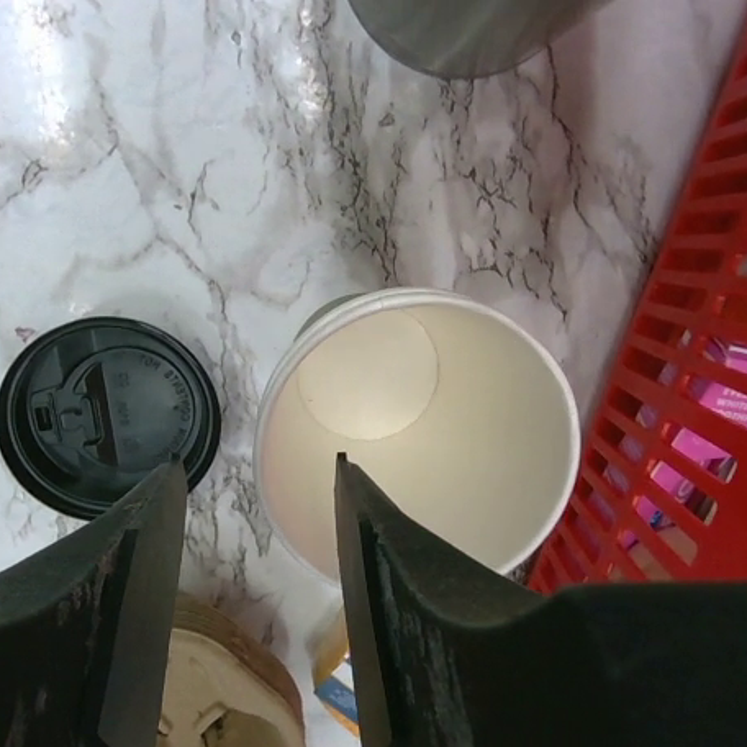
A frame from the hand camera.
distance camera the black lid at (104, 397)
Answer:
11.0 inches
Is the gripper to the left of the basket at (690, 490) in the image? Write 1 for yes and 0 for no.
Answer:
1
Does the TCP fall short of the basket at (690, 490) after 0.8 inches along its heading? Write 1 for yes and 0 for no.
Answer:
1
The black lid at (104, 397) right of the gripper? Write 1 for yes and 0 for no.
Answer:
0
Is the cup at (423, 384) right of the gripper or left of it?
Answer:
right
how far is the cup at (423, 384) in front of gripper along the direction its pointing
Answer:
4.0 inches
